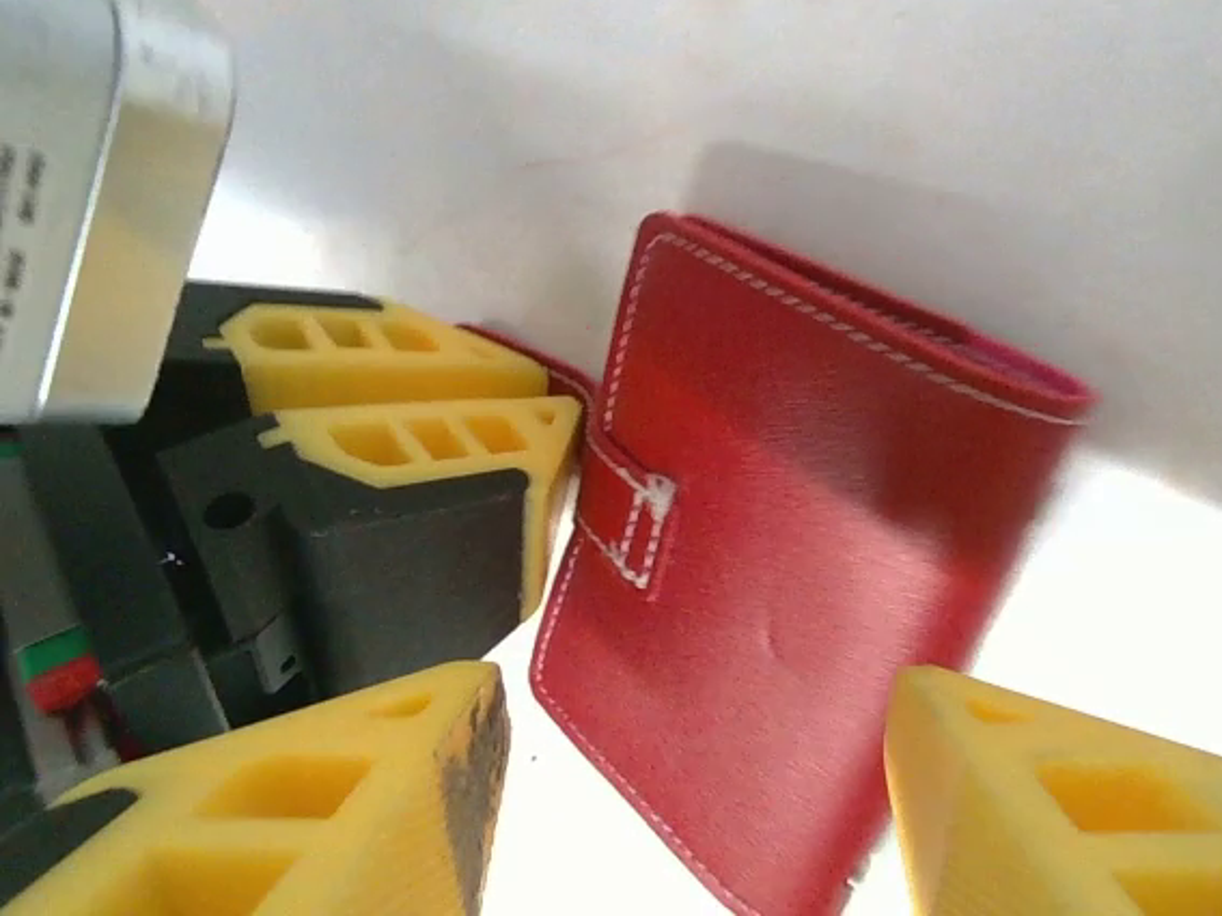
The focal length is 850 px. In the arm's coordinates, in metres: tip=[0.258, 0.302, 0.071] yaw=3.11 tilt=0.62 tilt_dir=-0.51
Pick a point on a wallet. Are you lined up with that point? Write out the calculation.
Wallet: at (815, 473)
Where the gripper would land if lowered vertically: (830, 587)
Gap right in the picture ~ -0.004 m
Gap up in the picture ~ 0.017 m
Picture right, in the arm's axes = (cos(yaw), sin(yaw)) = (cos(3.11), sin(3.11)) = (-1.000, 0.032)
Picture up, in the arm's axes = (-sin(yaw), cos(yaw)) = (-0.032, -1.000)
Move = gap right * picture right + gap up * picture up = -0.004 * (-1.000, 0.032) + 0.017 * (-0.032, -1.000) = (0.003, -0.017) m
Target = tip + move = (0.258, 0.302) + (0.003, -0.017) = (0.261, 0.285) m
Distance to move = sqrt(0.003**2 + (-0.017)**2) = 0.017 m
Lined up (within 0.02 m)? 0.017 < 0.02, so yes
